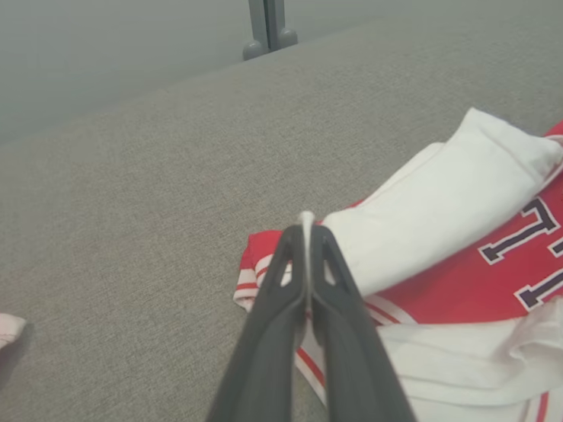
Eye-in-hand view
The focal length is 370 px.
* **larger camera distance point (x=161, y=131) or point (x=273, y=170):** point (x=161, y=131)
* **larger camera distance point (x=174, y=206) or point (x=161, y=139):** point (x=161, y=139)
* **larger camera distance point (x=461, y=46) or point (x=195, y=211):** point (x=461, y=46)
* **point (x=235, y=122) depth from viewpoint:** 0.310 m
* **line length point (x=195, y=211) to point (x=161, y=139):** 0.090 m
